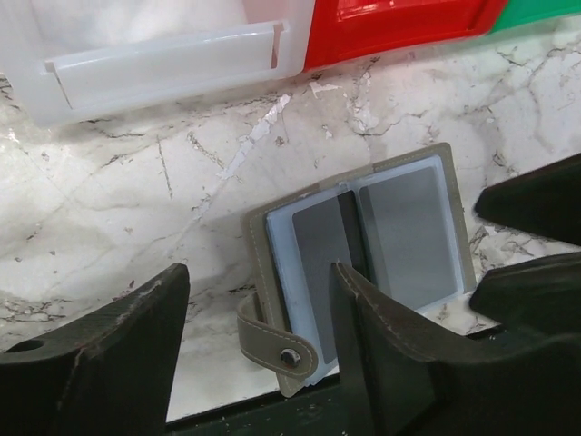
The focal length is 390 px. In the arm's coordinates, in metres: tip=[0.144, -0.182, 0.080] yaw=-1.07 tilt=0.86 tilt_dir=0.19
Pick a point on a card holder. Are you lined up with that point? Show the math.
Card holder: pixel (376, 220)
Where the gripper would land if lowered vertically: (221, 249)
Offset right in the picture ≈ 0.090 m
Offset up in the picture ≈ 0.015 m
Picture right, in the arm's axes = (cos(yaw), sin(yaw)) = (cos(-1.07), sin(-1.07)) = (0.480, -0.877)
Picture up, in the arm's axes = (-sin(yaw), cos(yaw)) = (0.877, 0.480)
Move = offset right × picture right + offset up × picture up = 0.090 × (0.480, -0.877) + 0.015 × (0.877, 0.480) = (0.056, -0.072) m
Goal = tip + move = (0.144, -0.182) + (0.056, -0.072) = (0.200, -0.254) m
Length of the move = √(0.056² + (-0.072)²) = 0.091 m
Lined up (within 0.02 m)? 0.091 ≥ 0.02, so no
